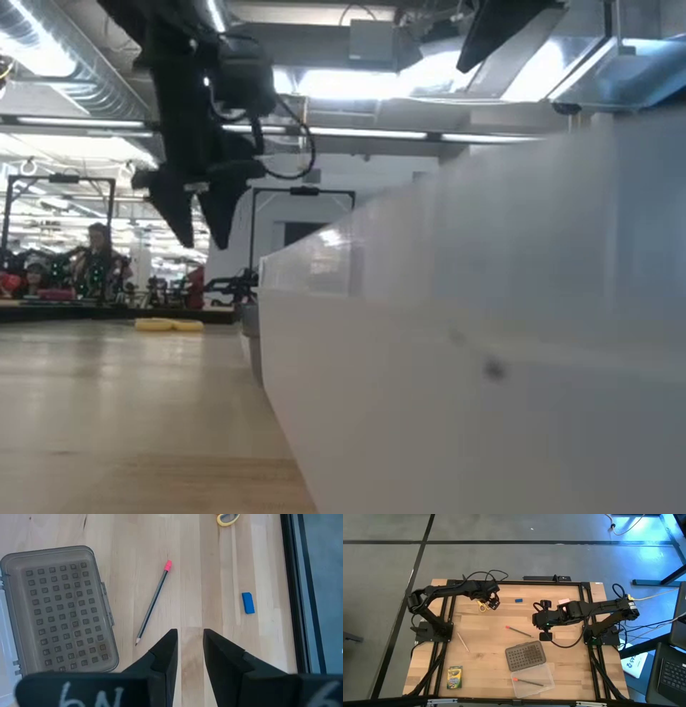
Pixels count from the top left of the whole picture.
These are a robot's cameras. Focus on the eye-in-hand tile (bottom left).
### Could you tell me how far to the left or right the red-tipped pencil at (151, 605) is from the fingers?
(a) left by 2 inches (b) right by 2 inches
(a)

### find the forward offset of the red-tipped pencil at (151, 605) from the fingertips along the gripper's pointing direction
(a) 13 inches (b) 9 inches
(b)

